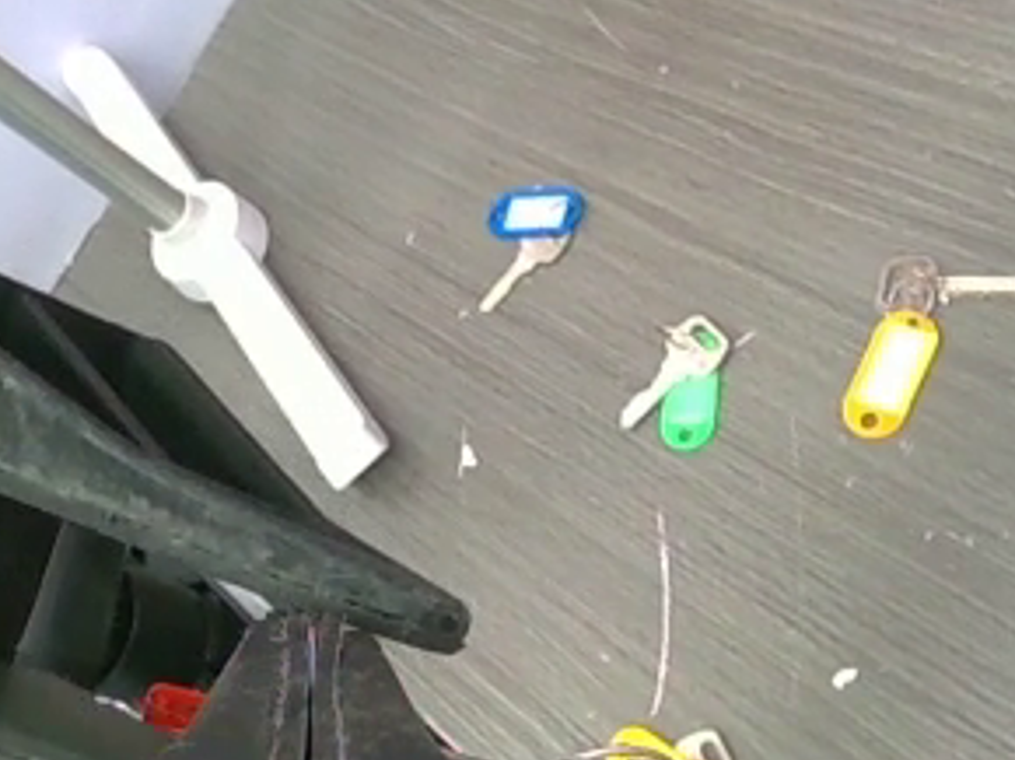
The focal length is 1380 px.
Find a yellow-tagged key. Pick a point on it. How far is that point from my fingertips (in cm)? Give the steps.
Where the fingertips would meet: at (311, 653), depth ≈ 14.9 cm
Yellow-tagged key: at (904, 341), depth ≈ 49.2 cm
Forward = object depth − fingertip depth = 49.2 − 14.9 = 34.3 cm
Right of the fingertips ≈ 20.8 cm
Down from the fingertips ≈ -7.1 cm
Distance = √(forward² + right² + down²) = √(34.3² + 20.8² + (-7.1)²) = 40.7 cm
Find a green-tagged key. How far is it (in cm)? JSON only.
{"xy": [694, 401], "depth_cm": 54.0}
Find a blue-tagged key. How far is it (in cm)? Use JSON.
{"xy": [540, 218], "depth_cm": 60.6}
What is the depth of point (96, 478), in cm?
15.0
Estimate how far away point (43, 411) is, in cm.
15.1
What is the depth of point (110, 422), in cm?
16.9
